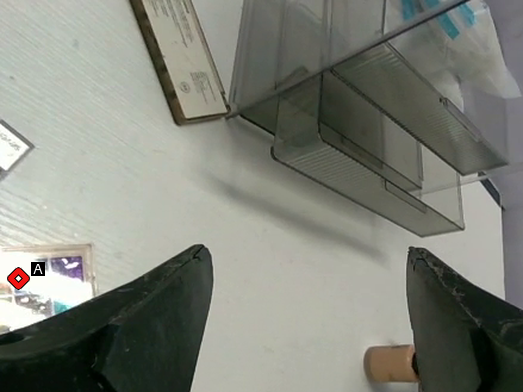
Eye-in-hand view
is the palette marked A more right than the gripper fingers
no

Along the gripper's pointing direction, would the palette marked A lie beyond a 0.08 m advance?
no

